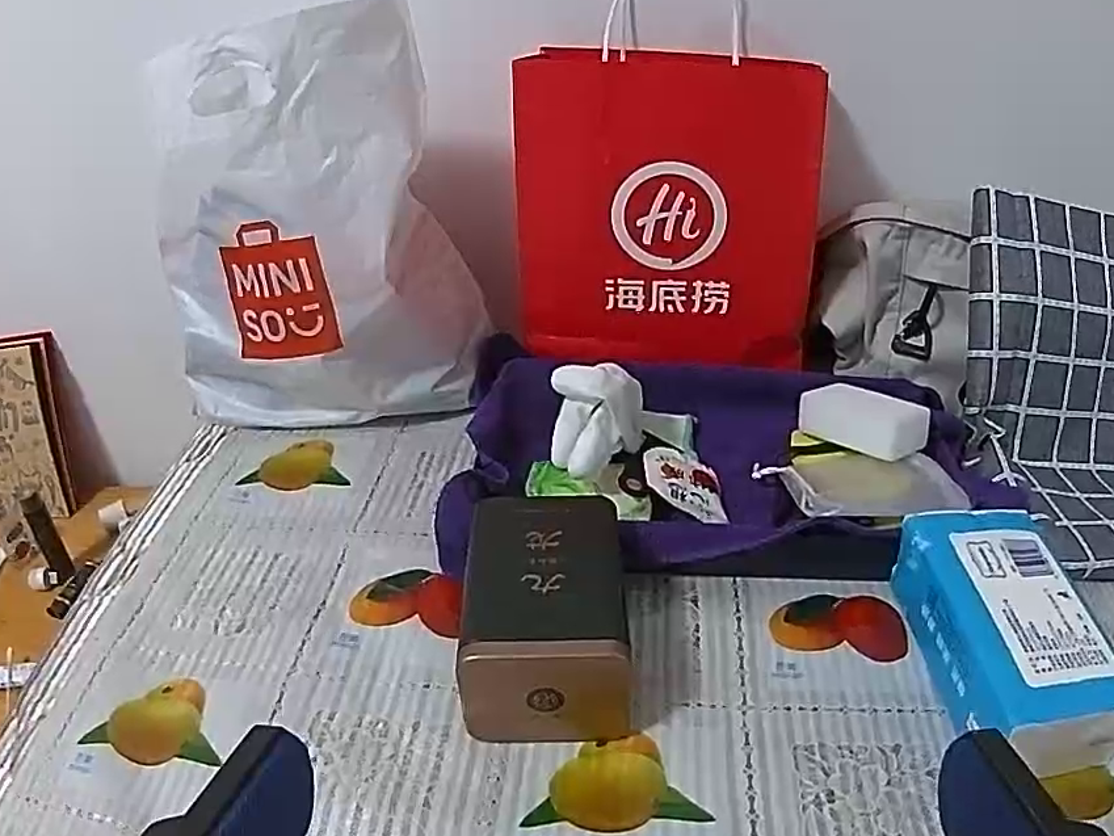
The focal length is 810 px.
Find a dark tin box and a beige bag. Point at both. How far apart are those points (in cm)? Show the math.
Dark tin box: pixel (546, 635), depth ~ 36.2 cm
Beige bag: pixel (894, 284), depth ~ 61.0 cm
Offset across the image ~ 34.9 cm
Depth offset = 61.0 - 36.2 = 24.8 cm
Straight-line distance = sqrt(offset across the image**2 + depth offset**2) = sqrt(34.9**2 + 24.8**2) = 42.8 cm
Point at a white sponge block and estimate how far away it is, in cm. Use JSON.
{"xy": [862, 419], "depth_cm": 52.5}
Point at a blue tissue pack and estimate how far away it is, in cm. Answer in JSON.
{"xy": [1012, 635], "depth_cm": 37.2}
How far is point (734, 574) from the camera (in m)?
0.488
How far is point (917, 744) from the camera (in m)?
0.391
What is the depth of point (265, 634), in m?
0.434
